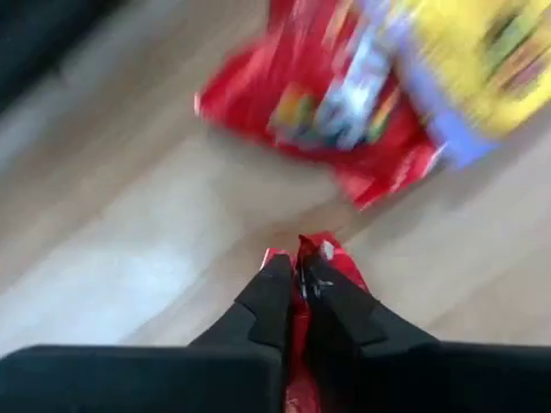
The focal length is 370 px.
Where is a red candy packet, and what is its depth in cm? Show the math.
Position in the image: (303, 92)
Edge pixels: (251, 44), (435, 149)
Size in the image = √((435 - 251)² + (149 - 44)²) = 212 px
Real size ≈ 5.8 cm
Depth = focal length · real size / size in the image = 370 · 5.8 / 212 = 10.1 cm
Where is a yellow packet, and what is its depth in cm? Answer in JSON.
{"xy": [507, 49], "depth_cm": 9.7}
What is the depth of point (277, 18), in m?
0.098
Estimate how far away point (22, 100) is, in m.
0.105
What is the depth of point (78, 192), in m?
0.114
